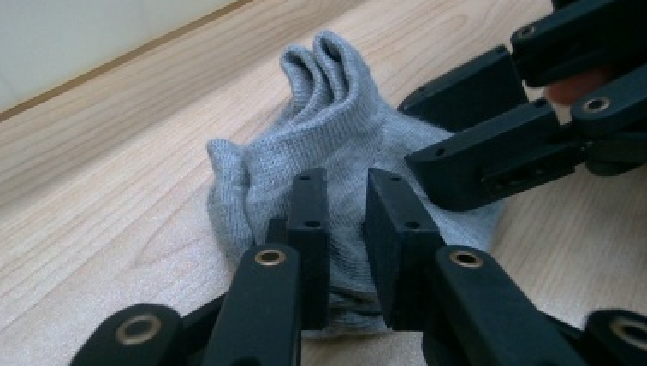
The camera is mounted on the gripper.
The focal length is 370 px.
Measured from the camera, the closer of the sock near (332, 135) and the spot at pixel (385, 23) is the sock near (332, 135).
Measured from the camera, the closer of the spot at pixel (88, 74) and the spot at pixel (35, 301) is the spot at pixel (35, 301).
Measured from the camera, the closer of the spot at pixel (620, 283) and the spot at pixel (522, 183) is the spot at pixel (522, 183).
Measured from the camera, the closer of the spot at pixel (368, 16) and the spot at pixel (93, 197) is the spot at pixel (93, 197).
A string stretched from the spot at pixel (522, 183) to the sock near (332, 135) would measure 4.9 centimetres.
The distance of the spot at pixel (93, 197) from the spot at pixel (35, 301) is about 3.5 centimetres.
